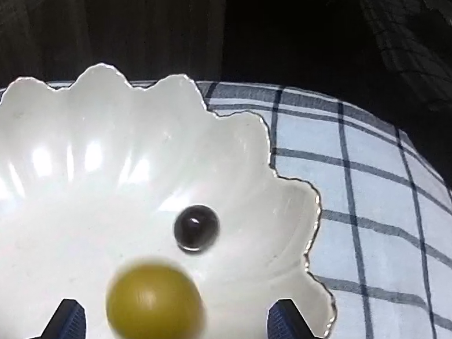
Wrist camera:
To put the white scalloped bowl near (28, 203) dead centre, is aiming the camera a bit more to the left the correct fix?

Yes.

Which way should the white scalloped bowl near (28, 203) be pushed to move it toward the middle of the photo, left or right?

Right.

